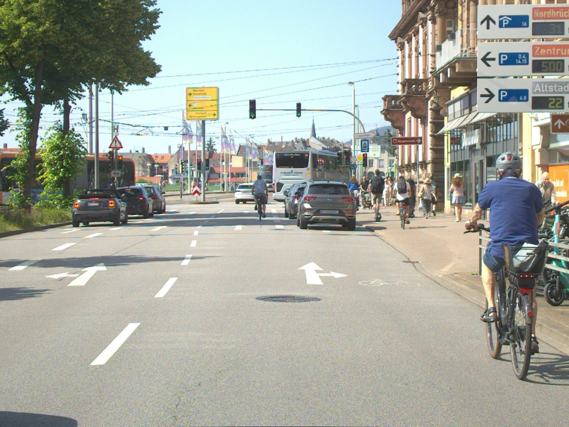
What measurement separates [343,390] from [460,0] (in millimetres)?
44487

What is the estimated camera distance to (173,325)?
41.3 ft

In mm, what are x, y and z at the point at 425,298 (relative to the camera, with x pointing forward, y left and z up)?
(16188, -1866, -1119)

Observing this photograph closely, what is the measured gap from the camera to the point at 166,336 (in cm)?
1167

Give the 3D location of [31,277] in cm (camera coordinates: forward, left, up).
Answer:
(1885, 392, -99)

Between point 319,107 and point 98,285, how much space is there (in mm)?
56026

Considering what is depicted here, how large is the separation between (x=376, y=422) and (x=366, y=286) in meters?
10.2

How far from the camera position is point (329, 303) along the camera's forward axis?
15008 mm

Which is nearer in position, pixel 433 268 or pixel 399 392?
pixel 399 392

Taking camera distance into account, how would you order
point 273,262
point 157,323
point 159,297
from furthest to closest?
1. point 273,262
2. point 159,297
3. point 157,323

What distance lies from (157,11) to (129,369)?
1452 inches

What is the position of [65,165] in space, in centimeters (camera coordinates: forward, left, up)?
(5397, 969, 210)

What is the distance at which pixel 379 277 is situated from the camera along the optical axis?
1922 centimetres

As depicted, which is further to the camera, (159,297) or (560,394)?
(159,297)

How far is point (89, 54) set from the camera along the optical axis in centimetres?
4266

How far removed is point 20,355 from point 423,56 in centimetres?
5641

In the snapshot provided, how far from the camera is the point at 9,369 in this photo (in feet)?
32.5

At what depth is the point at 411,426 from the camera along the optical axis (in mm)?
7551

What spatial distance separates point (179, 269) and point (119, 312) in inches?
244

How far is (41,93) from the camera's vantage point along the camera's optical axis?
44.7m

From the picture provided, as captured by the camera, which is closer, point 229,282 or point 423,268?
point 229,282

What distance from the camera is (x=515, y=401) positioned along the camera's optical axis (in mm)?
8576

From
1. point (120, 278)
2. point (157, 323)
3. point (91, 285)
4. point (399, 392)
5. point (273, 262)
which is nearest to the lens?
point (399, 392)
